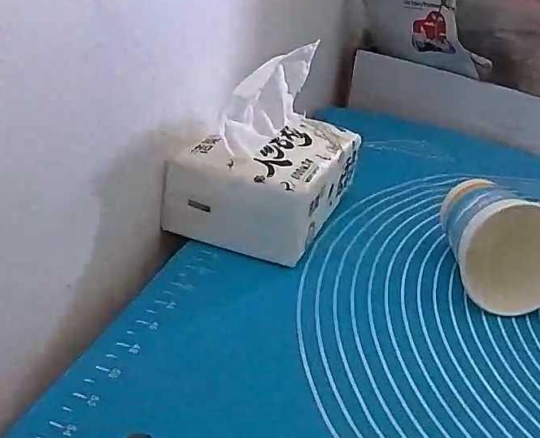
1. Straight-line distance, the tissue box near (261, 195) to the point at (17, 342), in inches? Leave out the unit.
6
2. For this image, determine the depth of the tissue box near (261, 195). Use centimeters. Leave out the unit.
33
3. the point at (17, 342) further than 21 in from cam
nope
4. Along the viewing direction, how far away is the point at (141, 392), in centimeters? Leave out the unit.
24
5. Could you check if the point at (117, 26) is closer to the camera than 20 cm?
nope
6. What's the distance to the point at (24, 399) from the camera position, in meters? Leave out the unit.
0.25
